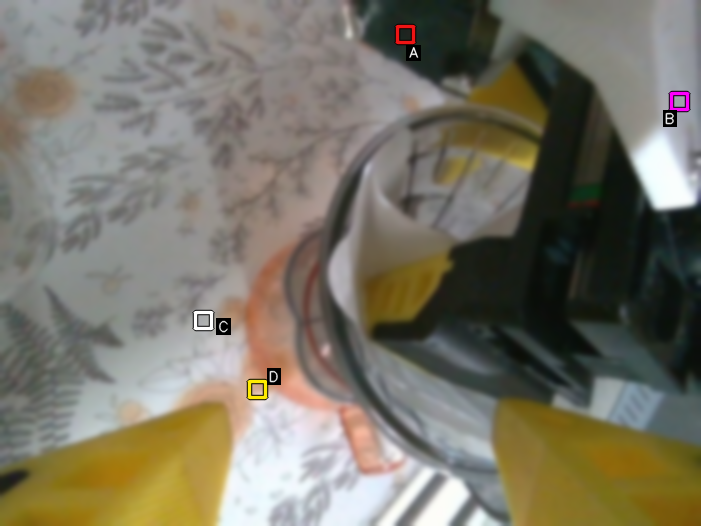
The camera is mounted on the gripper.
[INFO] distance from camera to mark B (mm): 66
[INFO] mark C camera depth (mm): 244
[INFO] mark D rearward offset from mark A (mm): 176
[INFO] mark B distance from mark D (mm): 232
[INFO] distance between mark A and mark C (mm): 210
